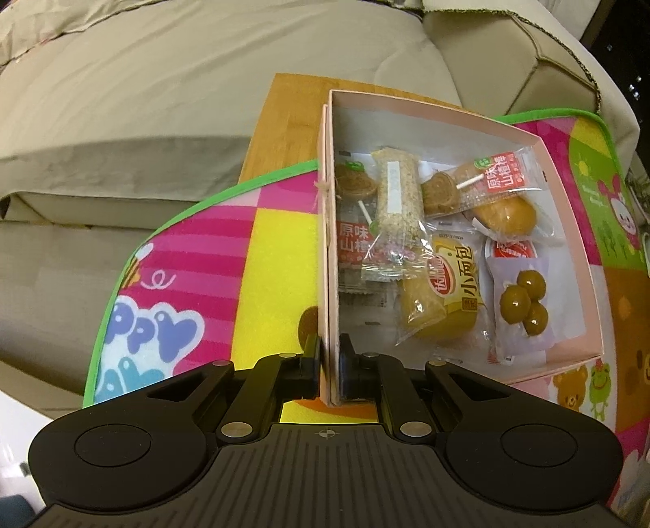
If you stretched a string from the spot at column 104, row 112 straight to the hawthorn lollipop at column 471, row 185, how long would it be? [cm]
45.7
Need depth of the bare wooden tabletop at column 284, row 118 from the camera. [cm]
25.2
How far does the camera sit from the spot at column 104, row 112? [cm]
28.8
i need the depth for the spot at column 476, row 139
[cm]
20.3
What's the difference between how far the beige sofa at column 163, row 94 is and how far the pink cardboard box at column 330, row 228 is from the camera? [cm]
15.9
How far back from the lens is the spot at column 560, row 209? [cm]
18.5
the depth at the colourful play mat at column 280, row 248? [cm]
21.2
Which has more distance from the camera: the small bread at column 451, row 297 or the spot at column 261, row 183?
spot at column 261, row 183
